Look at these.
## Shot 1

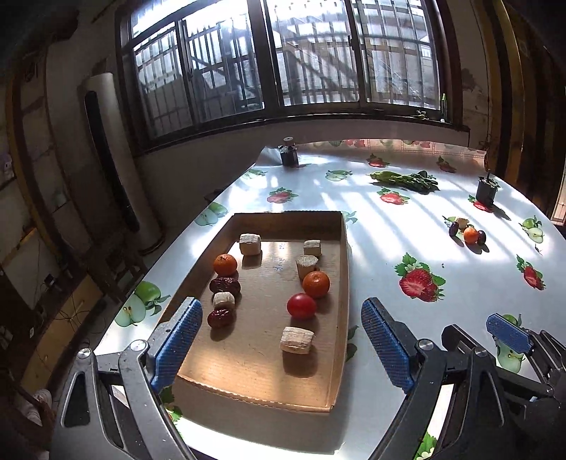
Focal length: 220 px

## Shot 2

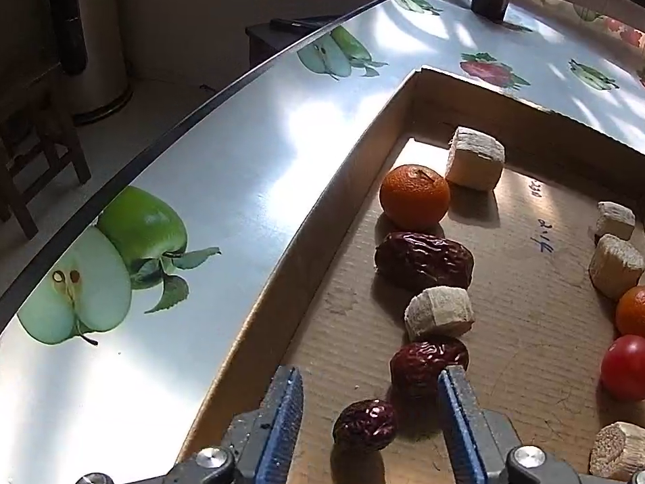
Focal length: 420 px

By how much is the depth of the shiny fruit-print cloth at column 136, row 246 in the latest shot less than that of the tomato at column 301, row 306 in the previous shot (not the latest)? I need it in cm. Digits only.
5.7

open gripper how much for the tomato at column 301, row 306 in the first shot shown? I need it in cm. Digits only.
3.3

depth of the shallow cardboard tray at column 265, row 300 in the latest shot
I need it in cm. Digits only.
13.9

